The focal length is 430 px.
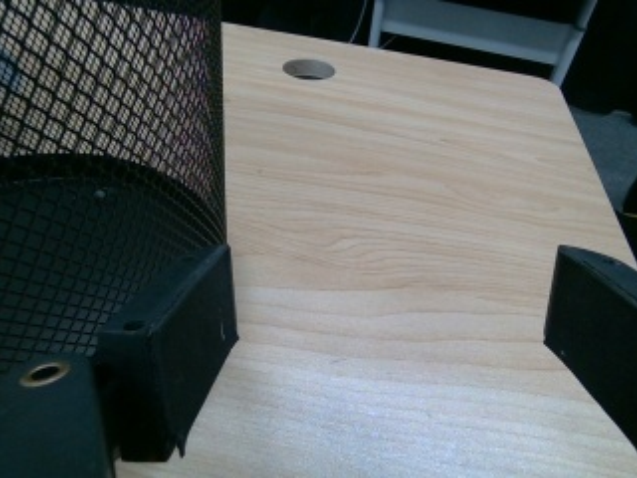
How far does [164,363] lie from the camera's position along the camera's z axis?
69mm

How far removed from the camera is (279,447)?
0.163 meters

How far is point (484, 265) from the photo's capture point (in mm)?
236

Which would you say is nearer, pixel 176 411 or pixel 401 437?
pixel 176 411

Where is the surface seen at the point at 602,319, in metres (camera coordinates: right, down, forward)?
(0.054, 0.015, 0.078)

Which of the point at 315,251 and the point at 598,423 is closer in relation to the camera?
the point at 598,423

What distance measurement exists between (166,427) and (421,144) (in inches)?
11.59

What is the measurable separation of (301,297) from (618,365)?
0.154 m

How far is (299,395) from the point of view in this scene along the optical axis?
17.8cm

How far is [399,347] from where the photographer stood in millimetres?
196

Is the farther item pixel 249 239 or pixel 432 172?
pixel 432 172

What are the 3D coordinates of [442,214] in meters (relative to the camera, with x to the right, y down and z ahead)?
(0.078, -0.016, 0.267)

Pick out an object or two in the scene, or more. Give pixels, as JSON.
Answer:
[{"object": "mesh", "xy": [60, 168]}]

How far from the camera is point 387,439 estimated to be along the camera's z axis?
166 mm

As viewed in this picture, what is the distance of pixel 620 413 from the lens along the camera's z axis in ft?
0.239

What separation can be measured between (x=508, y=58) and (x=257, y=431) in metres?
2.090

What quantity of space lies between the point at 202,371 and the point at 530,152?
0.324m

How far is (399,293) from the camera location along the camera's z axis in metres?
0.218
